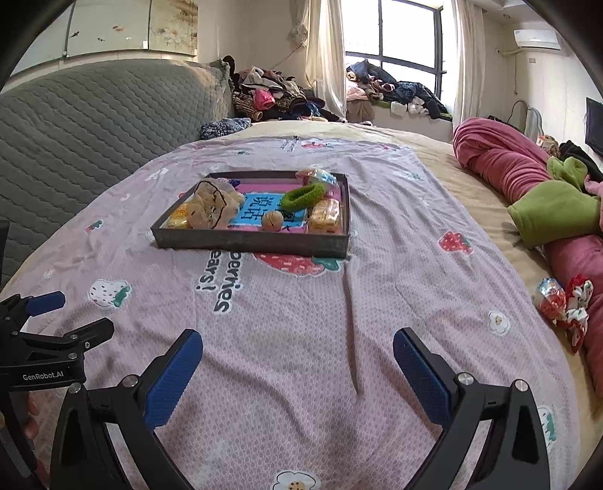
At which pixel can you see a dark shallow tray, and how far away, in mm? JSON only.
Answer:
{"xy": [256, 243], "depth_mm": 299}

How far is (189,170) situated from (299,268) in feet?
1.696

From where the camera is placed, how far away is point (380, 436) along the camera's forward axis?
0.124m

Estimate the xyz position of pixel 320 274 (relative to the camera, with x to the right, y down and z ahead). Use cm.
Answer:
(2.4, 1.2, 27.0)

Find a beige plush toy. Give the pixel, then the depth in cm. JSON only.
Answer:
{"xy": [213, 205], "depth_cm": 33.7}

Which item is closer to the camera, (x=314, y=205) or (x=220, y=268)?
(x=220, y=268)

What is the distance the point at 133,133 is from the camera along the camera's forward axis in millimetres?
658

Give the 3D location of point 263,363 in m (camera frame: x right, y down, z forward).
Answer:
(-0.029, 0.081, 0.174)

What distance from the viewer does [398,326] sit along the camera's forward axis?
201 mm

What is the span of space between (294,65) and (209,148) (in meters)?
2.078

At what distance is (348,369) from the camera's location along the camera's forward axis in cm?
16.9

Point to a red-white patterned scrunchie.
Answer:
(578, 309)

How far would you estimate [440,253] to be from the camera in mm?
284

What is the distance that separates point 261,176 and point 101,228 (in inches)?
14.83

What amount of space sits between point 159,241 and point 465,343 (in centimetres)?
42.8

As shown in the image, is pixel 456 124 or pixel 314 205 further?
pixel 456 124

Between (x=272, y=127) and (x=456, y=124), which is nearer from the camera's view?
(x=272, y=127)

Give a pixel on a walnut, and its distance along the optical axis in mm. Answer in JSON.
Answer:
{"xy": [273, 220], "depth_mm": 321}

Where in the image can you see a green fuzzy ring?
[301, 196]

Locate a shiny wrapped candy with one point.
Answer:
[550,299]

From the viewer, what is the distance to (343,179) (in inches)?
17.31

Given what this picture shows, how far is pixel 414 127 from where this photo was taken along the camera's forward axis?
218.1 cm

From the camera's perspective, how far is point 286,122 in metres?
1.400
